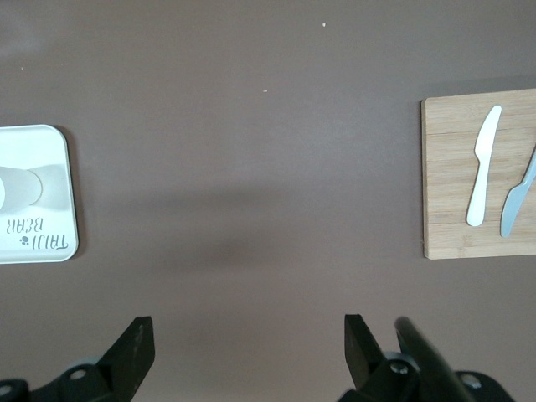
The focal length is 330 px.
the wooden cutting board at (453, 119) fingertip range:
44 centimetres.
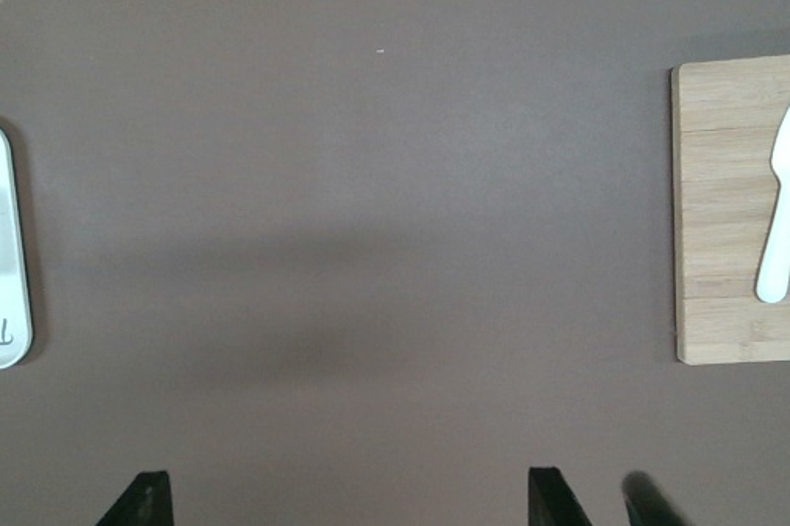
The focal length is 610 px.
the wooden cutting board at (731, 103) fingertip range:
44 centimetres.
